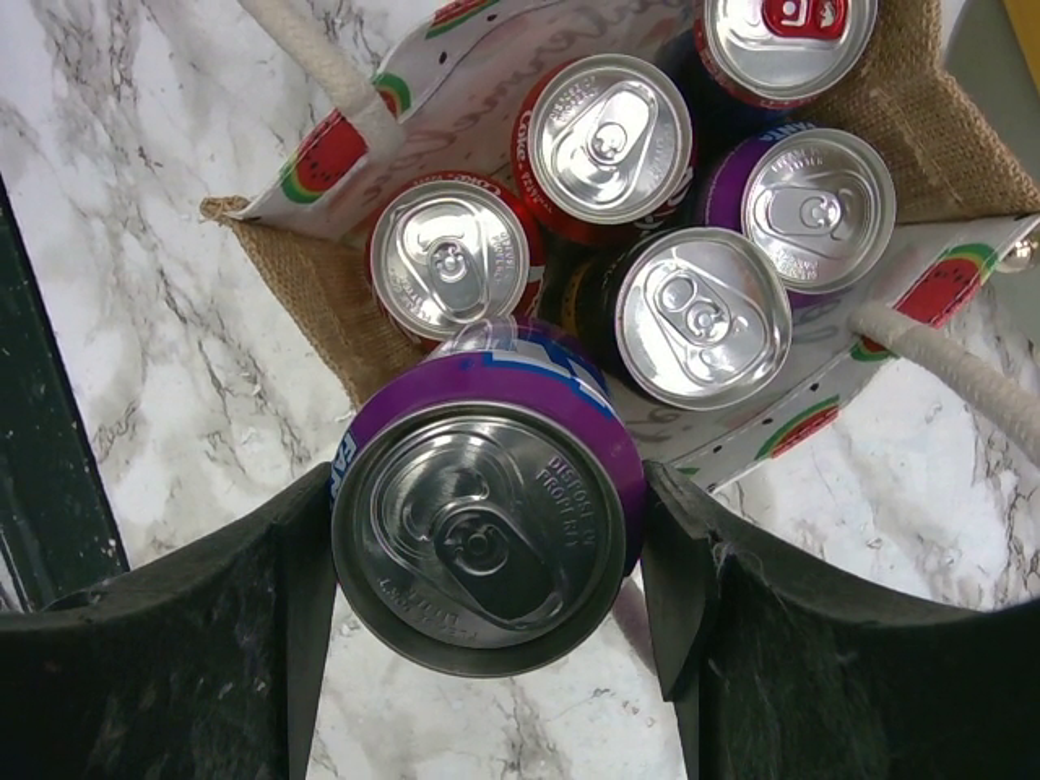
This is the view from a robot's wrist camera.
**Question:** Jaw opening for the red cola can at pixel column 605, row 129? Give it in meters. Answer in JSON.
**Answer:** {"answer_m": 0.060}

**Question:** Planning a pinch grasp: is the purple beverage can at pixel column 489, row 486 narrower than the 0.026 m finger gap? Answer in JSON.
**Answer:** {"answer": false}

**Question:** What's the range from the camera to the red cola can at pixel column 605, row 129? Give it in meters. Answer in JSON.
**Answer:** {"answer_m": 0.208}

